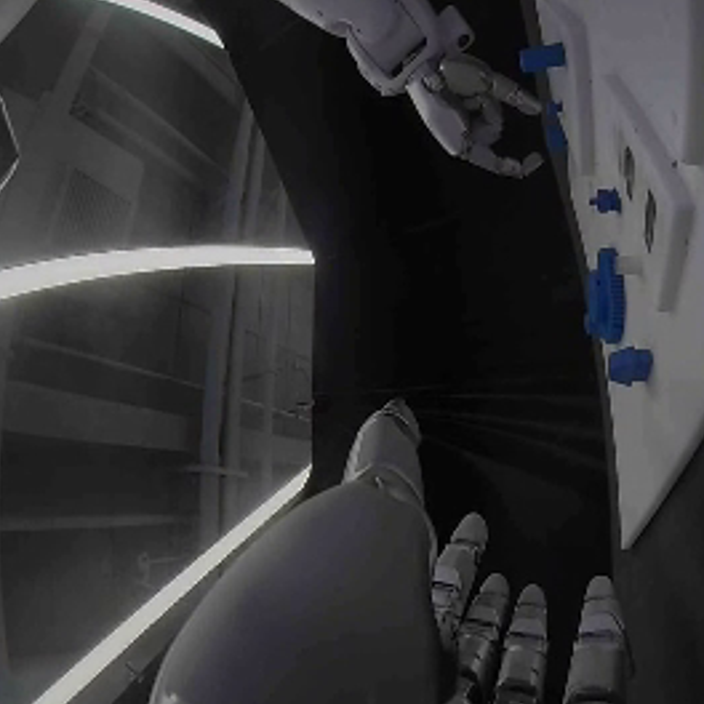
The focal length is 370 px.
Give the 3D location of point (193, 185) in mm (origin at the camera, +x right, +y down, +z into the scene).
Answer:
(-1260, -1132, 2784)

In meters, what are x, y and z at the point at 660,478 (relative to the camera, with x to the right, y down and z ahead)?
(0.157, 0.041, 0.140)

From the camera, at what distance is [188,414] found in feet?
7.46

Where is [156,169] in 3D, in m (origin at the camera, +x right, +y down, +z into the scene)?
(-1.484, -1.203, 2.564)

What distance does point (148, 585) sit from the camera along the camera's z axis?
1880 millimetres

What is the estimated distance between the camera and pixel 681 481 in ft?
0.41

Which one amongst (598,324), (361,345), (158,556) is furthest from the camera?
(158,556)

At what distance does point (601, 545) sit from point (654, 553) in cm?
68.2

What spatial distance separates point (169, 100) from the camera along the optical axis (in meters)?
2.72

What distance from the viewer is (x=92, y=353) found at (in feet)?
6.21

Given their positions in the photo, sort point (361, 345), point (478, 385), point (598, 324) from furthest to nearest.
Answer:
point (361, 345)
point (478, 385)
point (598, 324)

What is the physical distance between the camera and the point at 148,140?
2.54 meters

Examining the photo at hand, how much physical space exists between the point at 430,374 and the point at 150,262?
4.744 feet

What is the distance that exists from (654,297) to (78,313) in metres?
2.48

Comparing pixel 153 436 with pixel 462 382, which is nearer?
pixel 462 382

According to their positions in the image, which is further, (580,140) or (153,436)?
(153,436)

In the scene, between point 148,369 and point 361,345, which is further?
point 148,369

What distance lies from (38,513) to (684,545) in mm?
2427

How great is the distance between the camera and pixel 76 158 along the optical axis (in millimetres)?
2088

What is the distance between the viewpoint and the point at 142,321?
7.126 ft

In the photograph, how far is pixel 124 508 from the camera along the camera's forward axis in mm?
1886

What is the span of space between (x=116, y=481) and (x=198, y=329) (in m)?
0.97

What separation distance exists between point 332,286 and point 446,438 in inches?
33.47
